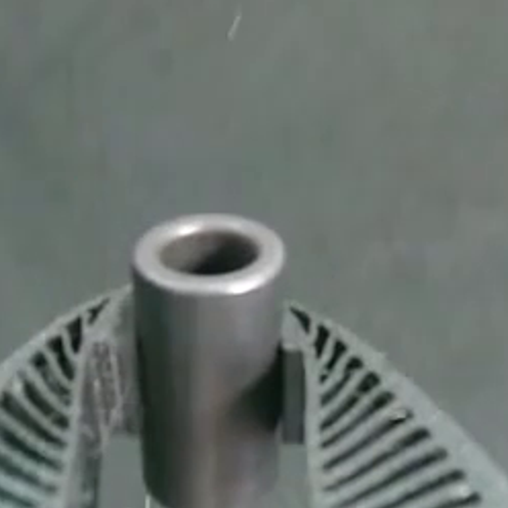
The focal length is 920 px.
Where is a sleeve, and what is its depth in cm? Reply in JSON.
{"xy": [205, 396], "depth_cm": 12.0}
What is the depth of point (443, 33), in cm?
25.5
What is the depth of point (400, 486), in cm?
9.3
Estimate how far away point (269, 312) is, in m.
0.119
